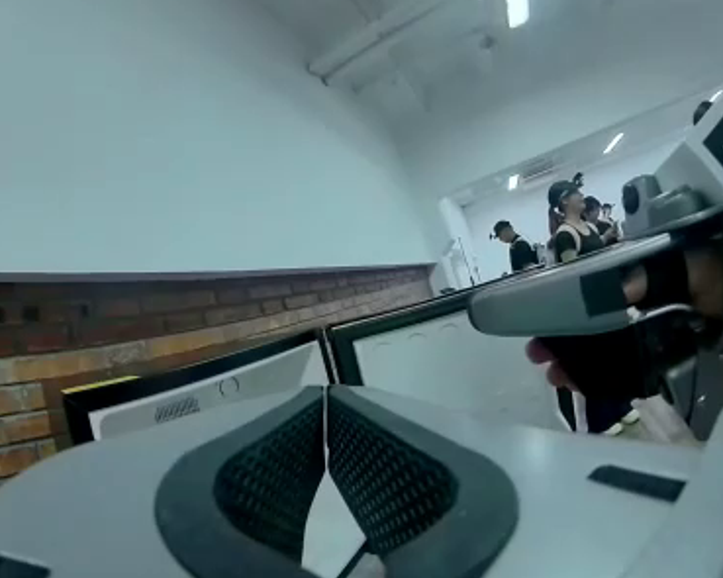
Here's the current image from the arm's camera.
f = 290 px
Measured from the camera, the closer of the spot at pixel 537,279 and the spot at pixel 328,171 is the spot at pixel 537,279.
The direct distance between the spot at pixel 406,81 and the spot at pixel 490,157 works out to 1.1 m.
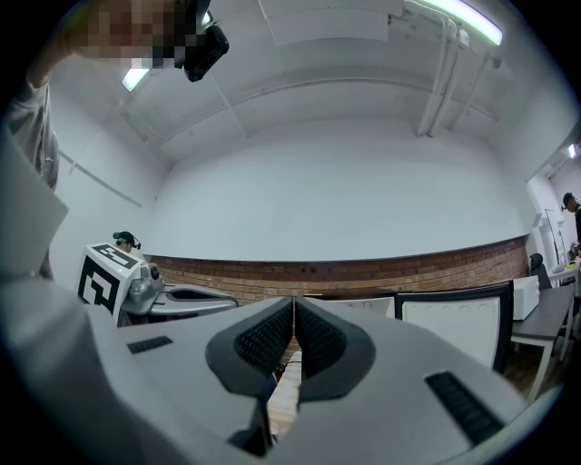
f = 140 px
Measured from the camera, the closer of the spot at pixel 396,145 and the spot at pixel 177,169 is the spot at pixel 396,145.
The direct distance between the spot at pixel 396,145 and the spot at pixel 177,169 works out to 3.0 m.
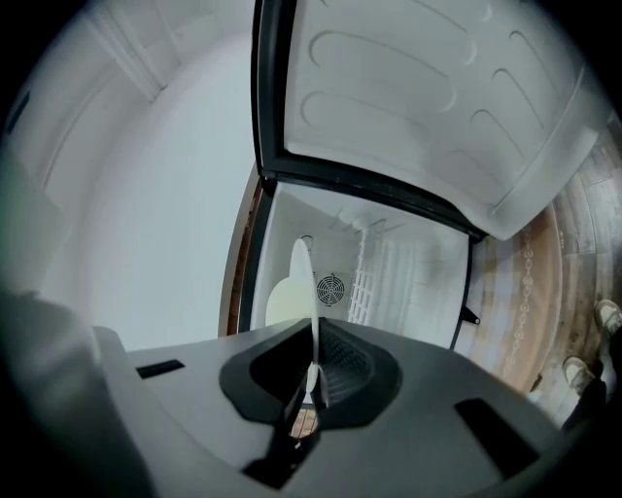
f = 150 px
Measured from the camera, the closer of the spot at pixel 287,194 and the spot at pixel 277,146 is the spot at pixel 277,146.
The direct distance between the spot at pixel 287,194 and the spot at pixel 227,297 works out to 0.5 m.
